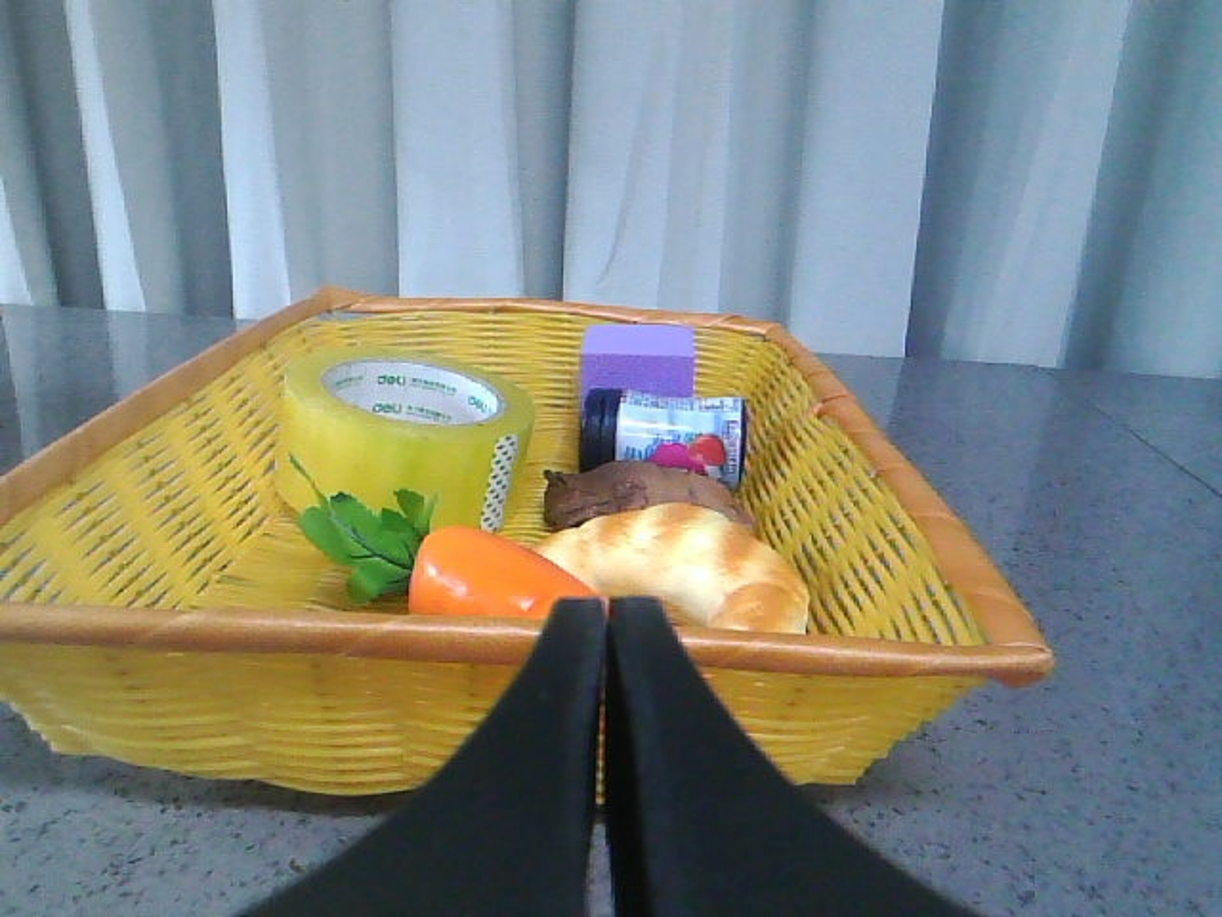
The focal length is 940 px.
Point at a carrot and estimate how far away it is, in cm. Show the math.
Location: (497, 572)
Opposite edges: (414, 569), (578, 579)
Size in pixels = √((578 − 414)² + (579 − 569)²) = 164 px
Physical size ≈ 5.3 cm
Depth = focal length × physical size ÷ size in pixels = 940 × 5.3 ÷ 164 = 30.4 cm
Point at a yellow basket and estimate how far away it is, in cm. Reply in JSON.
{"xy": [189, 627], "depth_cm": 19.5}
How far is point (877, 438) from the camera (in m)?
0.37
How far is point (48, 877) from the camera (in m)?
0.23
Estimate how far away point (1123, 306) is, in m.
0.74
